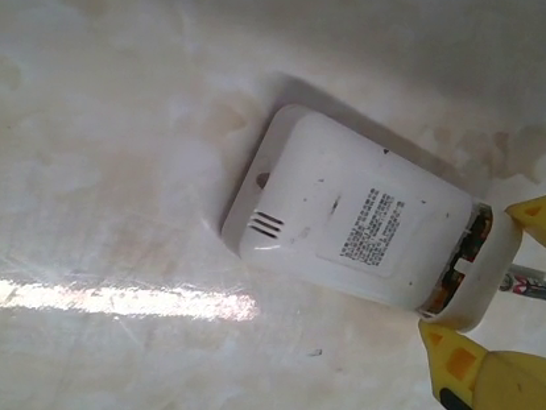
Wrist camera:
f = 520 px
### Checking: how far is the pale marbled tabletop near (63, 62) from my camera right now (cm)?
13.2 centimeters

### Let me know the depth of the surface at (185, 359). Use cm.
18.6 centimeters

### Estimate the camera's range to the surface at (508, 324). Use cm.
28.8 centimeters

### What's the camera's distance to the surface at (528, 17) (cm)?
21.8 centimeters

